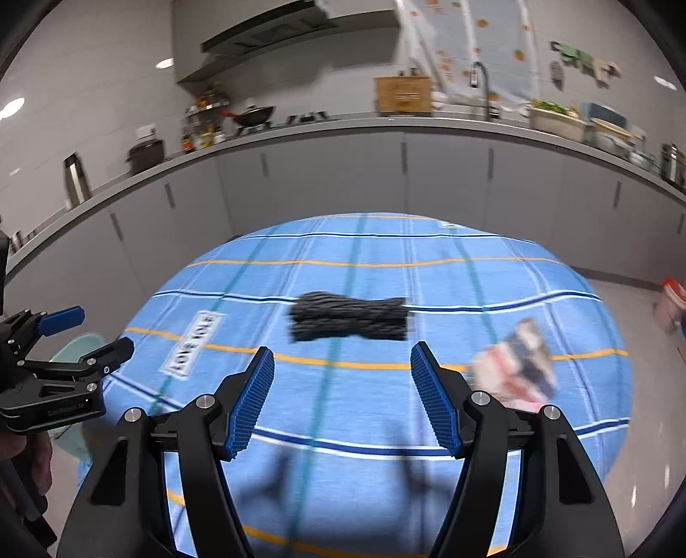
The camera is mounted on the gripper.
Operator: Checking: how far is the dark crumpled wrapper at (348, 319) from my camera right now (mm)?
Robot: roughly 247 millimeters
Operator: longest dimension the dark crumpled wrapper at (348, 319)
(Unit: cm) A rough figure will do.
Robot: roughly 11 centimeters
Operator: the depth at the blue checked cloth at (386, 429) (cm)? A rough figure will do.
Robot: roughly 17 centimeters
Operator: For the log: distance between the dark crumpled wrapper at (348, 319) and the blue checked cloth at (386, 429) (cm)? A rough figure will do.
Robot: roughly 11 centimeters
